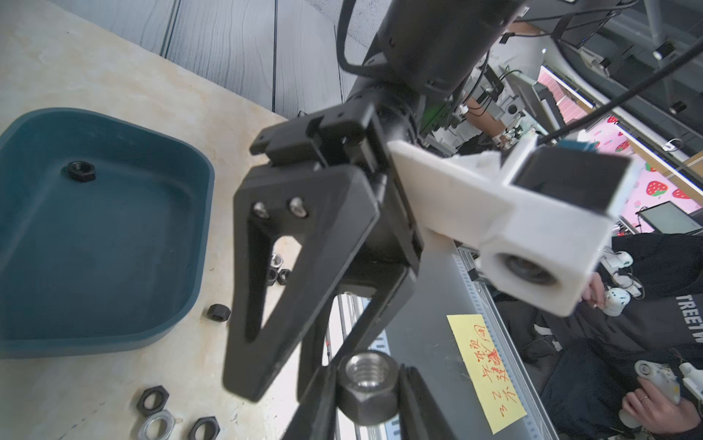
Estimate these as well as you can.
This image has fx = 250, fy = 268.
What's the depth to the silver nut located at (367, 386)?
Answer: 8.8 cm
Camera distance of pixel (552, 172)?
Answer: 7.9 cm
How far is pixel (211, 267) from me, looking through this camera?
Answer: 31.7 cm
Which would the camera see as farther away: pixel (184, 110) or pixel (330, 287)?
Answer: pixel (184, 110)
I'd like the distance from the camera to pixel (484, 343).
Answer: 57.2 cm
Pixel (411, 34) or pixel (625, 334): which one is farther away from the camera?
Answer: pixel (625, 334)
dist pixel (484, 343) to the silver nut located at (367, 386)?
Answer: 59.3 cm
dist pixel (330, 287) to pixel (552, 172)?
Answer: 8.1 cm
